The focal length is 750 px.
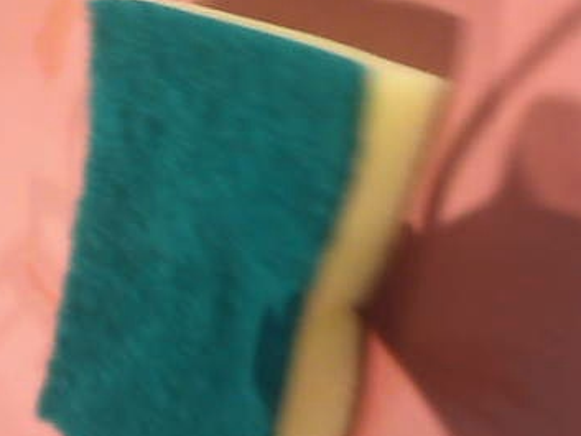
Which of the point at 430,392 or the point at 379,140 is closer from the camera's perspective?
the point at 379,140

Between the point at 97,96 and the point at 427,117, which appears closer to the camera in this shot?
the point at 427,117

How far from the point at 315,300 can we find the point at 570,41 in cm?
6.0

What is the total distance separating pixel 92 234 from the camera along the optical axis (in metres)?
0.161

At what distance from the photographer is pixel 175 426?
0.149 meters

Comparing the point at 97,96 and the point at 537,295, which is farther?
the point at 97,96

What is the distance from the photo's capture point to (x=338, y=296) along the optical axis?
0.443ft

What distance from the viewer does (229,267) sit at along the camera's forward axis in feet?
0.452

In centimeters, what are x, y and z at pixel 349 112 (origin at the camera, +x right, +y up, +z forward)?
(0.9, 1.7, 12.0)

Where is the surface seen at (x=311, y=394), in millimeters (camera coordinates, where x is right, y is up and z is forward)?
(4, -33, 139)

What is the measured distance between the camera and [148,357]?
0.153 metres

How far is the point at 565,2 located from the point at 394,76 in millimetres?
32

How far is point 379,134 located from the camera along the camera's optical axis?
12.1 centimetres

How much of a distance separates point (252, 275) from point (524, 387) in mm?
53

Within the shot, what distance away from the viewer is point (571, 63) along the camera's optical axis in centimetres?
12.6

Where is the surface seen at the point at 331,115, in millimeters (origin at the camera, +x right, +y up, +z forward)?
(7, 17, 122)

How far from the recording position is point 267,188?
0.131 meters

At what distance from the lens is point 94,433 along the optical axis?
16.5 cm

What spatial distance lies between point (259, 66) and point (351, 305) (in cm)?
4.8

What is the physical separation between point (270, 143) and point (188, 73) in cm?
2.3

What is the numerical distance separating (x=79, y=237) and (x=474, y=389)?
3.50 inches
